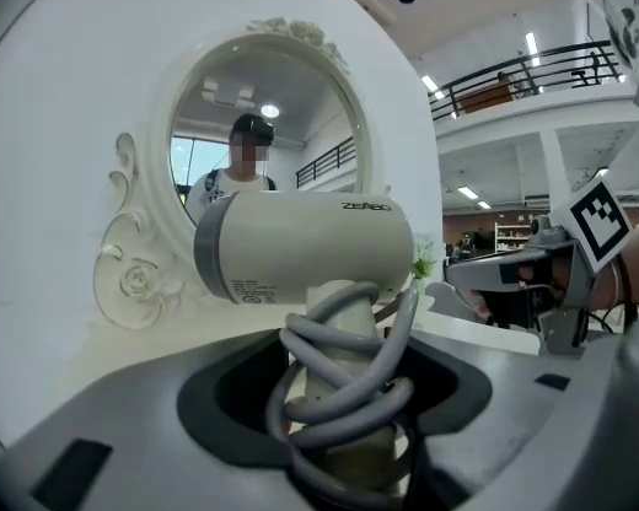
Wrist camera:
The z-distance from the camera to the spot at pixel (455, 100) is 223.5 cm.
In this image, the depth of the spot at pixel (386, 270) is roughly 10.4 cm.
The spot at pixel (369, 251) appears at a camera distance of 10.3 cm.
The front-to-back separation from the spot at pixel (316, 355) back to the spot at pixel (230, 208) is 2.3 cm.
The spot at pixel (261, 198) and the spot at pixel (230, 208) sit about 2.0 cm from each other.
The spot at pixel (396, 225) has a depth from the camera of 10.5 cm.
